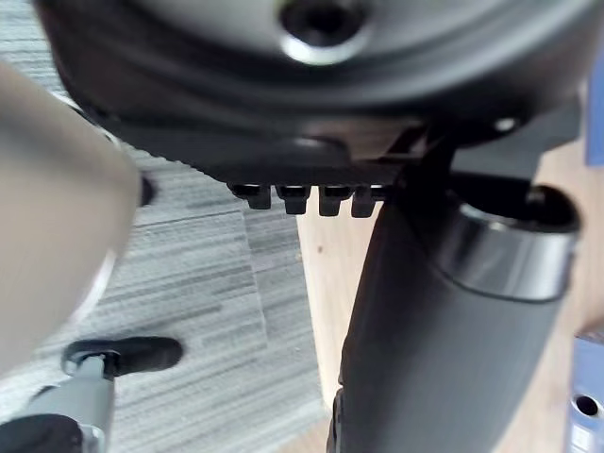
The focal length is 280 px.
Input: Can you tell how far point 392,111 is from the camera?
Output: 4 cm
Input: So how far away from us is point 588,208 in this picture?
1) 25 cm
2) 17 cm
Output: 1
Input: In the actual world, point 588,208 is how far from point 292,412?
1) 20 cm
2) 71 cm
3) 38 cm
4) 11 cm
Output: 2
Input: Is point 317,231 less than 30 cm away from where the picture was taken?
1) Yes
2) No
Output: 2
